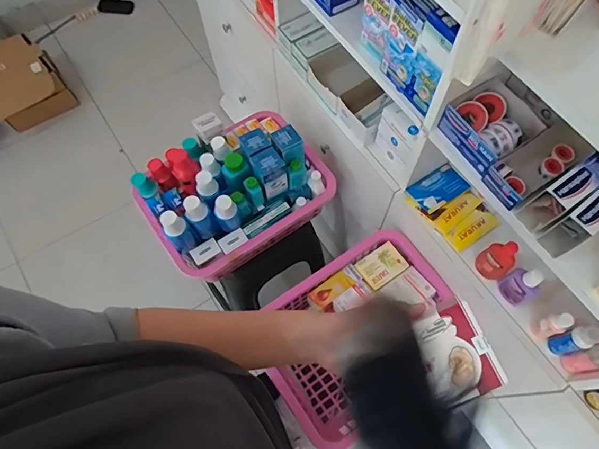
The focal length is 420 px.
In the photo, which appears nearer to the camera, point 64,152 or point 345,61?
point 345,61

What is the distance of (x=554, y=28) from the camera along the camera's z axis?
1.584 feet

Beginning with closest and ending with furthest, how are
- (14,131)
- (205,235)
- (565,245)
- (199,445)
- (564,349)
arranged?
1. (199,445)
2. (565,245)
3. (564,349)
4. (205,235)
5. (14,131)

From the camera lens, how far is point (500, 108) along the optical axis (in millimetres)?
674

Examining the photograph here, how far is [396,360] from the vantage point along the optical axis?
365 mm

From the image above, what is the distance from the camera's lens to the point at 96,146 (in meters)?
1.902

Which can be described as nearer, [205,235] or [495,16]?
[495,16]

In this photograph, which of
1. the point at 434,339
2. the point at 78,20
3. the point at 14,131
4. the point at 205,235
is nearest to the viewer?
the point at 434,339

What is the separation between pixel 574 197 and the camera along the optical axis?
21.42 inches

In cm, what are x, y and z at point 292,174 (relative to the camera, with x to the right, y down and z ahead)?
(-1.4, -11.6, 98.9)

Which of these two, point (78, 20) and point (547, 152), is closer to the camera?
point (547, 152)

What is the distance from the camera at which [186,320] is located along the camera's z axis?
17.47 inches

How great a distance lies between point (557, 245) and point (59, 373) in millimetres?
636

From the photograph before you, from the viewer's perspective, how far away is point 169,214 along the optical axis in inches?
34.27

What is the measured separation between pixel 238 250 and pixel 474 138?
1.788 ft

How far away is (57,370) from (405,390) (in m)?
0.263

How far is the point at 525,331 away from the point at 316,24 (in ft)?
2.659

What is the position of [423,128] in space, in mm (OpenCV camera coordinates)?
(215, -167, 720)

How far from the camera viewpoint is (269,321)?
43.5 centimetres

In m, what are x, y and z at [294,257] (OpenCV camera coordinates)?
(-0.011, 0.089, 1.144)

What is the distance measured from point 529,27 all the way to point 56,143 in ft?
6.198

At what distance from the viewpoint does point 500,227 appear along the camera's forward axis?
2.878 feet

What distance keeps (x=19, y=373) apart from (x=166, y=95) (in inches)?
79.71
